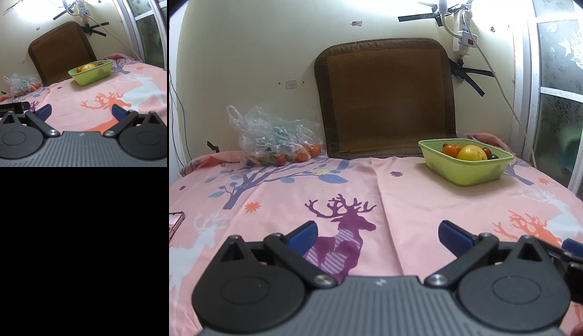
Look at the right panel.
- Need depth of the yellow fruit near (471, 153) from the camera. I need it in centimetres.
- The yellow fruit near (471, 153) has a depth from the camera of 33.9 cm.
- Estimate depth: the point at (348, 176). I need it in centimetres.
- Along the camera's viewing axis, the point at (348, 176) is 38.3 cm out.
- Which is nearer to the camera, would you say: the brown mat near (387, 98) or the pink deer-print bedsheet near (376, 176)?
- In this photo, of the brown mat near (387, 98) and the pink deer-print bedsheet near (376, 176), the one closer to the camera is the pink deer-print bedsheet.
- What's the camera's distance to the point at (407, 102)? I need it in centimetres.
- From the lens, the point at (407, 102) is about 51.5 cm away.
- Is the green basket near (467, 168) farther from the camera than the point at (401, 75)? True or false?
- false
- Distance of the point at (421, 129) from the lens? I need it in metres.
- Measured from the camera, the point at (421, 129) is 0.550 m away.
